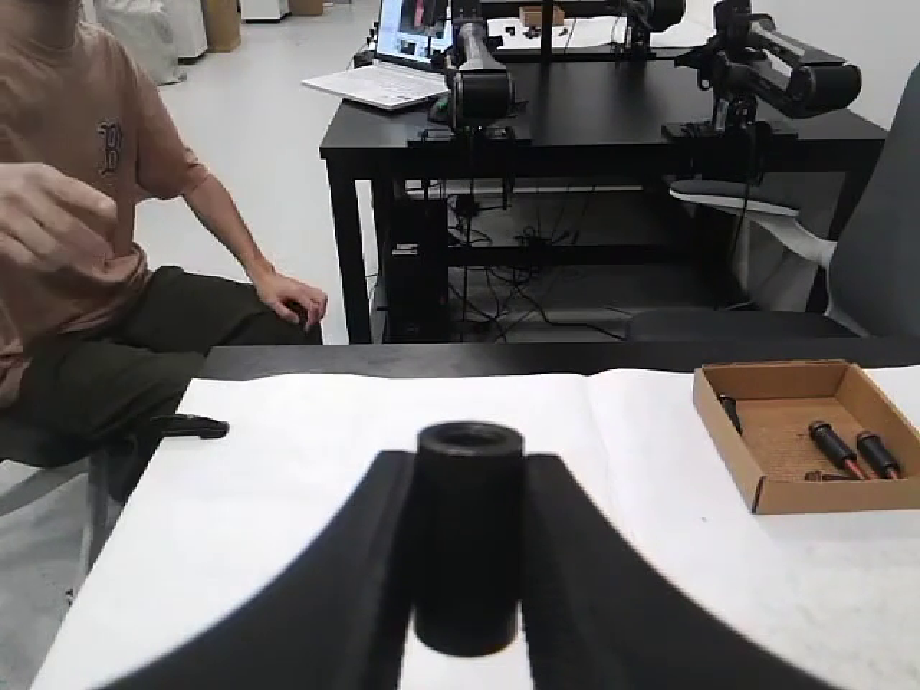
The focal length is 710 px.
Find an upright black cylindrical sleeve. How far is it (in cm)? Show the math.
Pixel: (469, 568)
Opposite edges: (467, 656), (470, 422)
Size in pixels = sqrt((470 - 467)^2 + (656 - 422)^2) = 234 px
Actual size: about 3.6 cm
Distance from the camera = focal length * actual size / size in pixels = 710 * 3.6 / 234 = 10.9 cm
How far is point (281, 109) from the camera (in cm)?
428.1
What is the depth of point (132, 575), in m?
0.530
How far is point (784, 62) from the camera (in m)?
1.251
